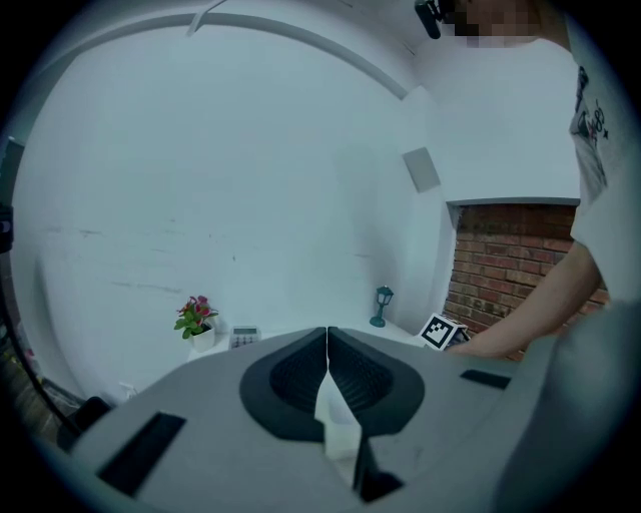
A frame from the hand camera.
Looking through the camera, pixel (371, 250) is about 64.7 centimeters away.
From the viewpoint of this photo, pixel (273, 128) is 41.6 centimeters away.
Pixel (422, 248) and pixel (330, 195) sit about 57.0 centimeters from each other.
The camera is separated from pixel (255, 355) by 6.8 centimeters.
Measured from the camera, the farther of pixel (185, 288) and pixel (330, 195) is pixel (330, 195).
